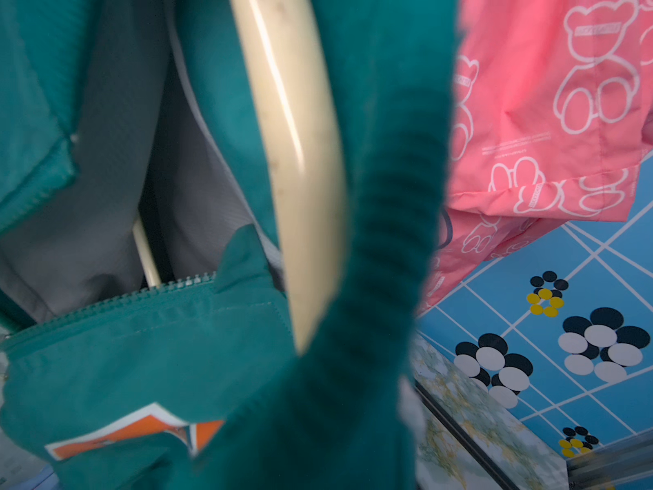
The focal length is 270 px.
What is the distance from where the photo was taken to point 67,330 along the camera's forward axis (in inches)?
4.00

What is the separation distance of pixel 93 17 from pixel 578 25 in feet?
0.712

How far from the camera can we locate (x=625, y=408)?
1.509ft

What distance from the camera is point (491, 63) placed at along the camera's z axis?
0.590 feet

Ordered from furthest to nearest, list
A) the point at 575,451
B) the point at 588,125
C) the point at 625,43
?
the point at 575,451, the point at 588,125, the point at 625,43

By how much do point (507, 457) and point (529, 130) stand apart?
1.960 feet

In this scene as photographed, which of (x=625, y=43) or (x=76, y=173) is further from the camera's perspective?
(x=625, y=43)

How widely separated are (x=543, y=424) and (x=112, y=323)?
0.765m

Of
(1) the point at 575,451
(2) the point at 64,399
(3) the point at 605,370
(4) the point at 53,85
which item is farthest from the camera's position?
(1) the point at 575,451

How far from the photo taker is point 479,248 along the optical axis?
10.30 inches

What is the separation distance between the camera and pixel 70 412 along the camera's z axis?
0.345 ft

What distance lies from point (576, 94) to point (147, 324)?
24.4 cm

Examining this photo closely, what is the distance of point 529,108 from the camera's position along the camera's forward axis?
0.172 meters

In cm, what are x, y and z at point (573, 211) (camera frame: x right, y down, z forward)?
(16.2, -2.1, 17.2)

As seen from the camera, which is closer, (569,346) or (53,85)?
(53,85)

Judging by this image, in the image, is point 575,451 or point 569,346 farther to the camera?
point 575,451

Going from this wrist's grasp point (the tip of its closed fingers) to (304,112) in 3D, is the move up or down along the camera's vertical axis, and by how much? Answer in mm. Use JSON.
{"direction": "up", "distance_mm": 75}

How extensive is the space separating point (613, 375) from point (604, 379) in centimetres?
1.7

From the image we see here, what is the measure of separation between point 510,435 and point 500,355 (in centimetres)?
15.1

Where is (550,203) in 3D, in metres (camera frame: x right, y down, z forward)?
(0.151, -0.026, 0.177)

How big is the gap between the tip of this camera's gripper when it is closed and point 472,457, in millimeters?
552

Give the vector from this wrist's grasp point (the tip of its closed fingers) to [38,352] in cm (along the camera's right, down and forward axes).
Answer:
(-11.3, -1.4, 0.9)

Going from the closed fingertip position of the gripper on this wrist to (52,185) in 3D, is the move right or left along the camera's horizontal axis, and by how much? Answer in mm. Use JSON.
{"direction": "left", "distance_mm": 70}

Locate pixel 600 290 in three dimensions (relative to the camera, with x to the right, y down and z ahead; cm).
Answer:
(44.4, 7.0, 42.3)

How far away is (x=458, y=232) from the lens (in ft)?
0.842

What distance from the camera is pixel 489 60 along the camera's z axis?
0.179 meters

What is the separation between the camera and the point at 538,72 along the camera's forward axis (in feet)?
0.530
